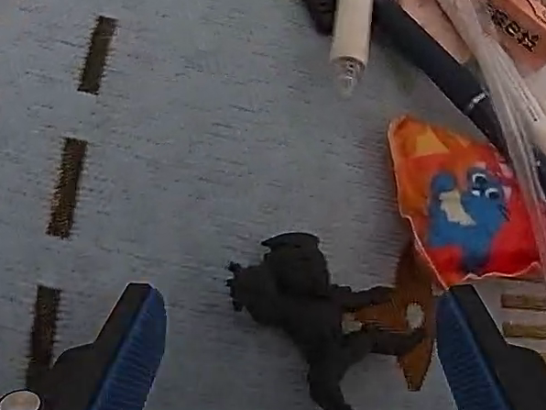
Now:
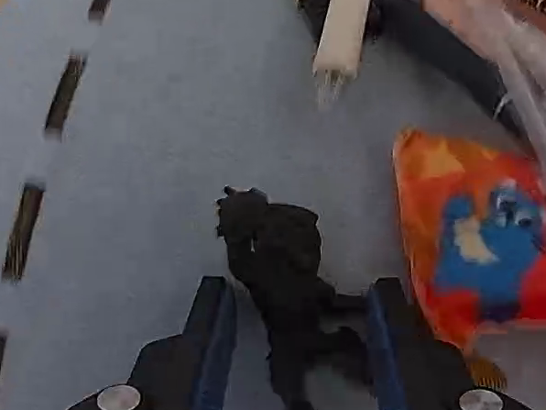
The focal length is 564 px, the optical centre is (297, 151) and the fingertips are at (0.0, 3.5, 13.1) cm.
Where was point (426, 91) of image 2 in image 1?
[402, 81]
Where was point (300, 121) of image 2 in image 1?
[311, 99]
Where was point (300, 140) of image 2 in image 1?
[311, 115]
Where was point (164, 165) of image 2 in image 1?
[200, 132]
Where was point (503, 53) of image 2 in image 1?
[487, 62]
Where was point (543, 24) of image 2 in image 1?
[503, 40]
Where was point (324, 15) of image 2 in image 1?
[331, 8]
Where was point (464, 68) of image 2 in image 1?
[441, 67]
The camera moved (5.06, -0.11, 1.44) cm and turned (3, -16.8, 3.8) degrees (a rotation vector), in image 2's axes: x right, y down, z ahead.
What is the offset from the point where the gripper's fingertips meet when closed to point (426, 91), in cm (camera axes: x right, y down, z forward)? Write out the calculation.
Match in image 1: (402, 81)
Lens distortion: small
Without the rotation = (402, 81) rotated by (-3, 16.8, -3.8) degrees = (583, 92)
Shift in x = 583 - 426 = 157 px
Pixels from centre = 583 - 297 = 286 px
Depth = (focal length * move right - pixels from centre * move ahead) / shift = (564 * 5.06 - 286 * 1.44) / 157 = (2853.84 - 411.84) / 157 = 2442 / 157 = 15.6 cm
Right of the camera = (x - centre x) * depth / focal length = (426 - 297) * 15.6 / 564 = 3.6 cm
Down from the camera = (y - centre y) * depth / focal length = (91 - 151) * 15.6 / 564 = -1.7 cm
From the fingertips = (right, down, depth) - fingertips = (3.6, -1.7, 15.6) - (0.0, 3.5, 13.1) = (3.6, -5.2, 2.5) cm
Between the fingers? no
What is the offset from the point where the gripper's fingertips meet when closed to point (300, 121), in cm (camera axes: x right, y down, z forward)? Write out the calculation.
Match in image 1: (311, 99)
Lens distortion: small
Without the rotation = (311, 99) rotated by (-3, 16.8, -3.8) degrees = (479, 120)
Shift in x = 479 - 300 = 179 px
Pixels from centre = 479 - 297 = 182 px
Depth = (focal length * move right - pixels from centre * move ahead) / shift = (564 * 5.06 - 182 * 1.44) / 179 = (2853.84 - 262.08) / 179 = 2591.76 / 179 = 14.5 cm
Right of the camera = (x - centre x) * depth / focal length = (300 - 297) * 14.5 / 564 = 0.1 cm
Down from the camera = (y - centre y) * depth / focal length = (121 - 151) * 14.5 / 564 = -0.8 cm
From the fingertips = (right, down, depth) - fingertips = (0.1, -0.8, 14.5) - (0.0, 3.5, 13.1) = (0.1, -4.3, 1.4) cm
Between the fingers? no
